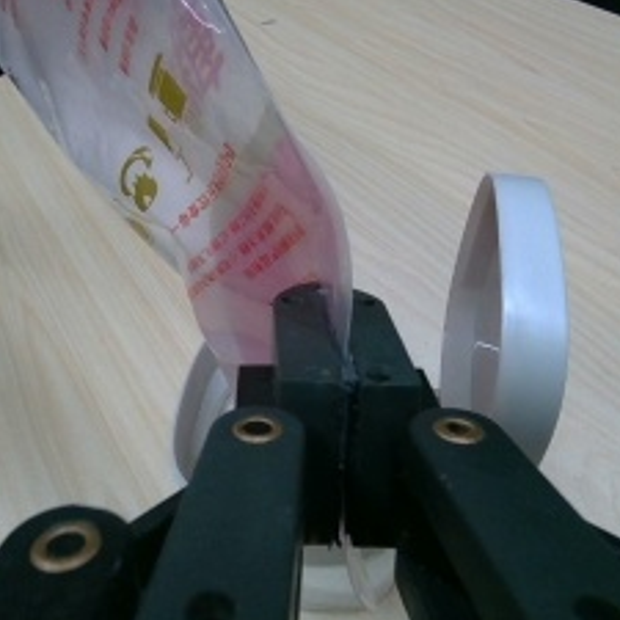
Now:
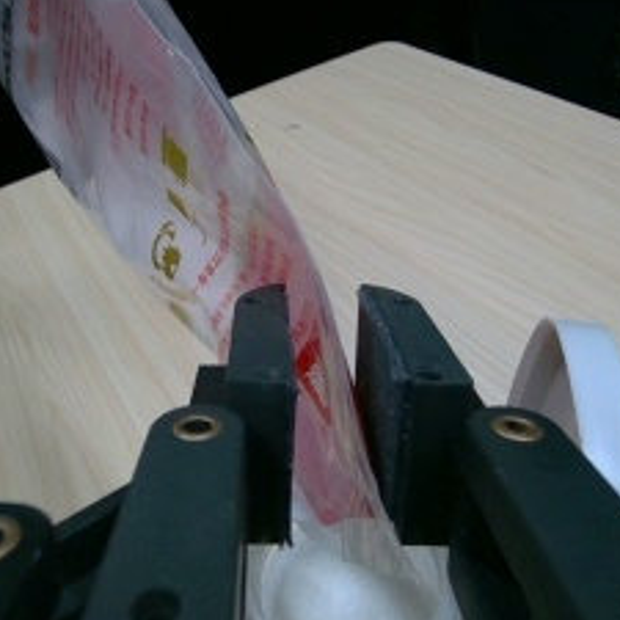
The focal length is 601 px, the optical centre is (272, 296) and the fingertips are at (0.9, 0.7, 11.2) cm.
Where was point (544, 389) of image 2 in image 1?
[487, 258]
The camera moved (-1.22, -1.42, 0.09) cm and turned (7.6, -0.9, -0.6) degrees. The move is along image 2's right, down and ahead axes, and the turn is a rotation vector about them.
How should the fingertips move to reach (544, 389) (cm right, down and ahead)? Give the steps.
Match in image 1: (487, 258)
Lens distortion: small
Corrected for the turn = (487, 258) rotated by (-7.6, 0.9, 0.6) degrees = (498, 340)
Shift in y = 340 - 389 = -49 px
Pixels from centre = 340 - 296 = 44 px
Depth = (focal length * move down - pixels from centre * move ahead) / shift = (601 * (-1.42) - 44 * 0.09) / (-49) = (-853.42 - 3.96) / (-49) = -857.38 / (-49) = 17.5 cm
Right of the camera = (x - centre x) * depth / focal length = (544 - 272) * 17.5 / 601 = 7.9 cm
Down from the camera = (y - centre y) * depth / focal length = (389 - 296) * 17.5 / 601 = 2.7 cm
Offset = (right, down, depth) - fingertips = (7.9, 2.7, 17.5) - (0.9, 0.7, 11.2) = (7.0, 2.0, 6.3) cm
Between the fingers? no
